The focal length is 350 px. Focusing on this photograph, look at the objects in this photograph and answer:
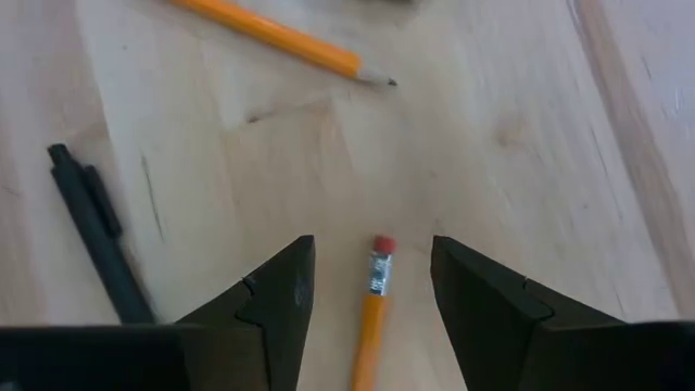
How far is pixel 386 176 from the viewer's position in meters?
0.125

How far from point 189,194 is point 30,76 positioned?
86 mm

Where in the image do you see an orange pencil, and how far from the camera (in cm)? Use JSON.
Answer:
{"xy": [370, 310], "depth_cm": 12.1}

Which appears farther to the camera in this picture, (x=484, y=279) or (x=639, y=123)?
(x=639, y=123)

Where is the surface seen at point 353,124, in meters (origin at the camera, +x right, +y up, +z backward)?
(0.003, 0.025, -0.127)

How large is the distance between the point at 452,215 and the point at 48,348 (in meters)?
0.110

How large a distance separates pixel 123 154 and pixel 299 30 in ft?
0.274

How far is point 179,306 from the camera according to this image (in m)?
0.132

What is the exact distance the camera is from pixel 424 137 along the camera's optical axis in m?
0.124

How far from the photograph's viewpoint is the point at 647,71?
11.7 cm

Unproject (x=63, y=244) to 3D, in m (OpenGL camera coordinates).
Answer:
(-0.112, -0.021, -0.139)

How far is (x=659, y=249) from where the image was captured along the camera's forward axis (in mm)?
114

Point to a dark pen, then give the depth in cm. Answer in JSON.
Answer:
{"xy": [93, 235], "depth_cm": 13.2}

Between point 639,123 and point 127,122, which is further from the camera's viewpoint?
point 127,122

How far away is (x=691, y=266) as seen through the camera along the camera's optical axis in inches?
4.44

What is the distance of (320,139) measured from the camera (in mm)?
129

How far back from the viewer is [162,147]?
0.136 m

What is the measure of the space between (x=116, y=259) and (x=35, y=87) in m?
0.080
